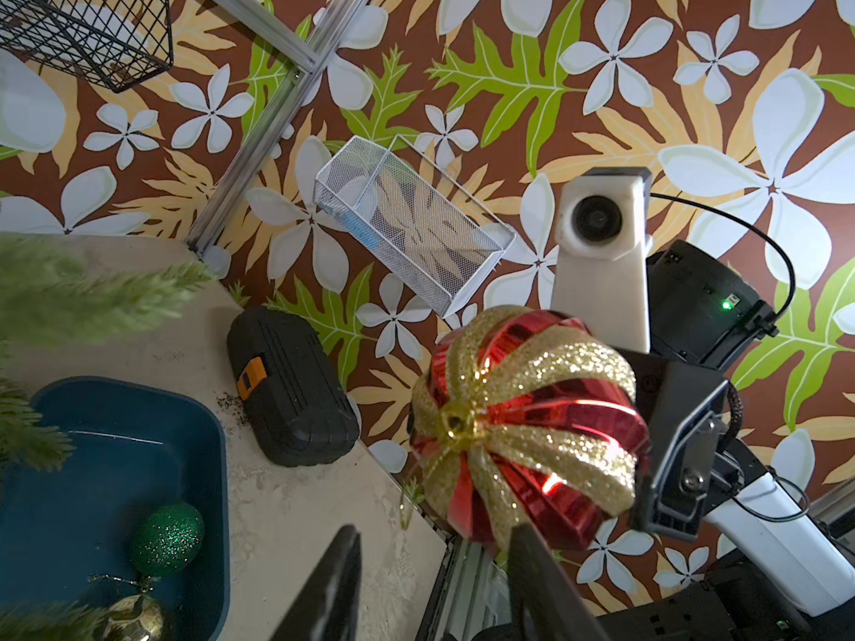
To find the green ornament seen at 168,538 in a copy of this photo rotated 180 degrees, should you look on the left or right? Answer: right
Moving at the same steady speed straight from the camera, which could the gripper reach last, the red ornament seen at 527,424 or the green ornament seen at 168,538? Answer: the green ornament
If a cloth were dragged sideways across the view toward the right, which would be the final one it met, the green ornament seen at 168,538 or the red ornament seen at 527,424? Answer: the red ornament
With depth measured from the camera, does `depth(the green ornament seen at 168,538) < depth(the red ornament seen at 527,424)` hold? Answer: no
